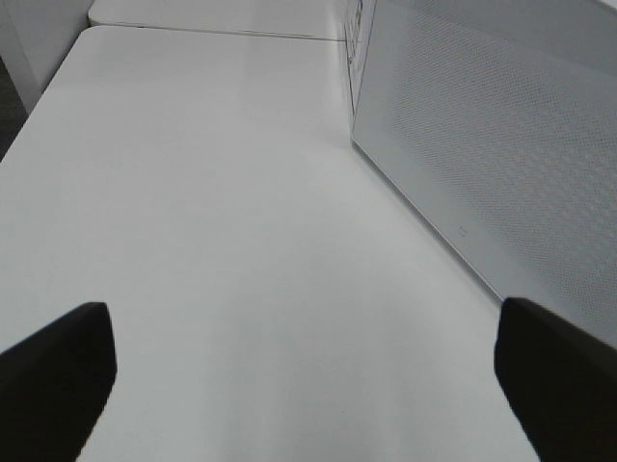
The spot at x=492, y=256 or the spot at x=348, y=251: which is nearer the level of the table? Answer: The spot at x=348, y=251.
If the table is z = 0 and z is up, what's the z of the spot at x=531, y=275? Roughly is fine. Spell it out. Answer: Five centimetres.
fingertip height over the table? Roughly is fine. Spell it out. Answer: Twenty-three centimetres.
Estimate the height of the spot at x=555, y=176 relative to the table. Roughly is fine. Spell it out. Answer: Fourteen centimetres.
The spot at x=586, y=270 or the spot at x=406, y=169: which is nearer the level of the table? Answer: The spot at x=406, y=169.
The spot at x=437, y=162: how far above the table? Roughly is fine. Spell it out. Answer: Seven centimetres.
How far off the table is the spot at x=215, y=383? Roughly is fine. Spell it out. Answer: Zero centimetres.
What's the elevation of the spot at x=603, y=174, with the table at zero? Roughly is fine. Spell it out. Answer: Sixteen centimetres.
